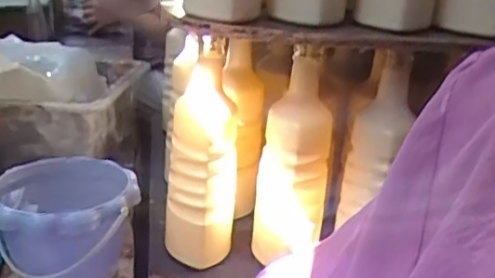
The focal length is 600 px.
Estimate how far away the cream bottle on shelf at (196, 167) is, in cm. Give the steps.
Edges: (204, 44), (202, 270)
True size ≈ 24.9 cm
Size in pixels = sqrt((204 - 202)^2 + (270 - 44)^2) = 226 px
Depth = focal length * true size / size in pixels = 600 * 24.9 / 226 = 66.1 cm
